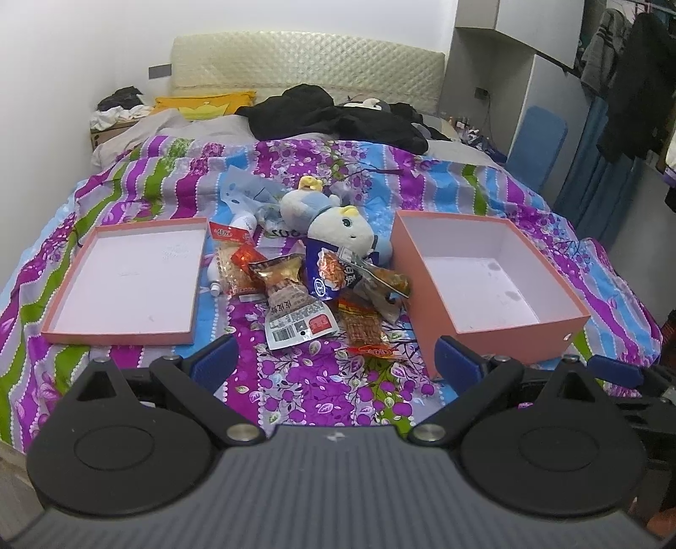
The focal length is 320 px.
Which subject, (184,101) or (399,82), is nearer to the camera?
(184,101)

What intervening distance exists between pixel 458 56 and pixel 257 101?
144.2cm

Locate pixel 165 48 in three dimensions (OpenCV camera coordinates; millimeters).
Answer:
(-1148, -1445, 1499)

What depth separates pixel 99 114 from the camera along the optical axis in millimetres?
1333

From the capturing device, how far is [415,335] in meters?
0.531

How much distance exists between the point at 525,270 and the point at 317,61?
5.876 ft

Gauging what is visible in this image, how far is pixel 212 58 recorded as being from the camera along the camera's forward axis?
5.163 ft

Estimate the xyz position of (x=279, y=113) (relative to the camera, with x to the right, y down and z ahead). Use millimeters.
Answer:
(-211, -551, 1048)

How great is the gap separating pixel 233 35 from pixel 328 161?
146.7 cm

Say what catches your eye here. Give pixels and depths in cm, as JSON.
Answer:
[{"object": "deep pink box", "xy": [486, 275], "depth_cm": 69.5}, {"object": "plush toy", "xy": [338, 224], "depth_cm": 61.2}, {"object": "white bottle", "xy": [243, 224], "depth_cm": 66.0}, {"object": "shallow pink box lid", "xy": [127, 279], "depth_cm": 54.5}, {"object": "floral bedspread", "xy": [321, 393], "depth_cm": 42.3}]

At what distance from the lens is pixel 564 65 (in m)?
1.402

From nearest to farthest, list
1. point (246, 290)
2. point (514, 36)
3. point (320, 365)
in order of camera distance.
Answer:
1. point (320, 365)
2. point (246, 290)
3. point (514, 36)

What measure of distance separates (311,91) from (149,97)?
1.352m

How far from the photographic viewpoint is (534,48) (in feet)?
4.399

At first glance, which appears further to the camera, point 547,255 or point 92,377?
point 547,255

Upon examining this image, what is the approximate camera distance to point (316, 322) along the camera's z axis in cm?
49.6

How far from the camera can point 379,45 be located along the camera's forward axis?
5.531 ft

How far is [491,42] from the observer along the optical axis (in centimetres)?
164.3
